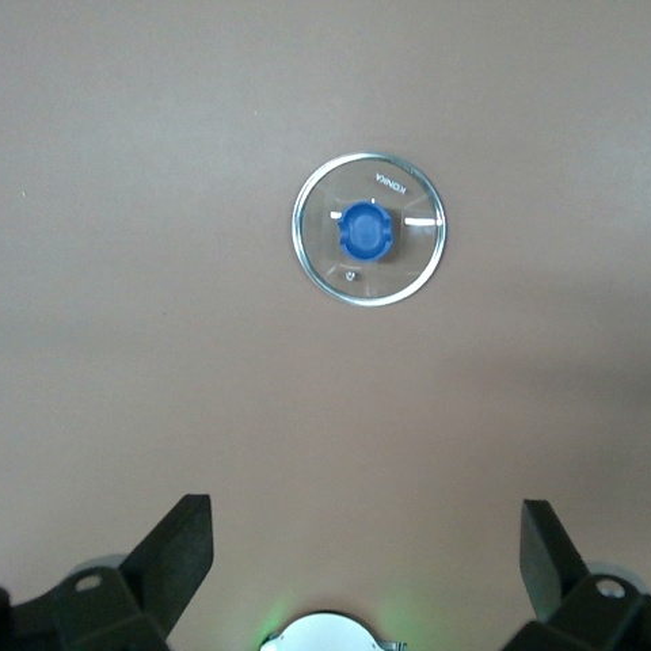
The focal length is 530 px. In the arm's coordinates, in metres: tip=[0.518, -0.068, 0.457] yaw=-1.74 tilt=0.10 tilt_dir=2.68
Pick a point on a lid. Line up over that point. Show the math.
Lid: at (368, 231)
Where the gripper would land: (403, 310)
Offset right in the image ≈ -0.033 m
Offset up in the image ≈ 0.092 m
Image right, in the arm's axes = (cos(yaw), sin(yaw)) = (cos(-1.74), sin(-1.74)) = (-0.168, -0.986)
Image up, in the arm's axes = (-sin(yaw), cos(yaw)) = (0.986, -0.168)
Move = offset right × image right + offset up × image up = -0.033 × (-0.168, -0.986) + 0.092 × (0.986, -0.168) = (0.096, 0.017) m
Target = tip + move = (0.518, -0.068) + (0.096, 0.017) = (0.614, -0.051) m
Distance to move = √(0.096² + 0.017²) = 0.097 m
Already lined up (within 0.02 m)? 0.097 ≥ 0.02, so no
